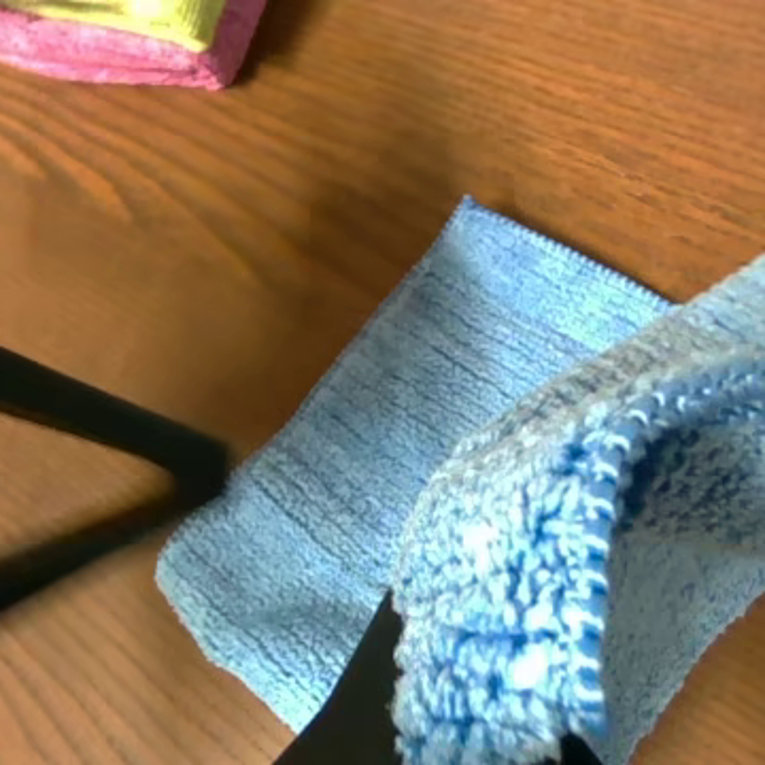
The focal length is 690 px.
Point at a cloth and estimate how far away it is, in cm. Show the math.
Position in the image: (504, 309)
Opposite edges: (214, 659), (568, 249)
Apparent size = √((568 − 214)² + (659 − 249)²) = 542 px
Physical size ≈ 17.7 cm
Distance = focal length × physical size ÷ apparent size = 690 × 17.7 ÷ 542 = 22.5 cm
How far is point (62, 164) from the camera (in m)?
0.321
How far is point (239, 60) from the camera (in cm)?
30.7
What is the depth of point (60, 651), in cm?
24.1
